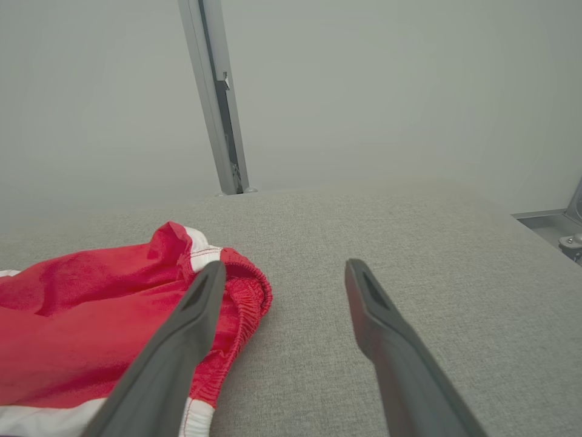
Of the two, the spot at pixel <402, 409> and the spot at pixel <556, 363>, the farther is the spot at pixel <556, 363>.
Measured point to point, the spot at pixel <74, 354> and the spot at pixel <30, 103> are 67 centimetres apart.
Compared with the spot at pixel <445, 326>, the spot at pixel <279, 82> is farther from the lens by 43 centimetres.
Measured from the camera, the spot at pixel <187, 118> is 65 centimetres away.
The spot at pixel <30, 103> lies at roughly 59 centimetres from the camera.
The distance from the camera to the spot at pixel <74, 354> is 16 centimetres.
